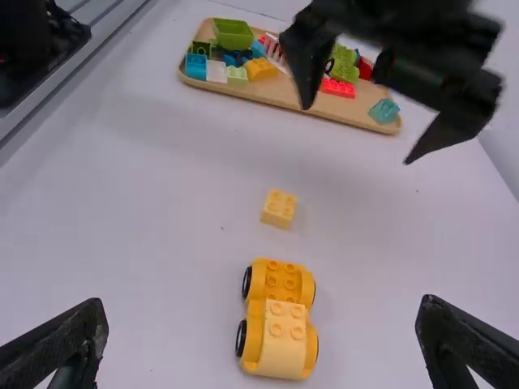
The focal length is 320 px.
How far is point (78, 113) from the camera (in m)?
0.39
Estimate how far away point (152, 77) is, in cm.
47.3
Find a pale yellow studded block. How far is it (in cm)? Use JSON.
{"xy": [284, 344], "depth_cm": 22.3}
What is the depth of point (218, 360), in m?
0.24
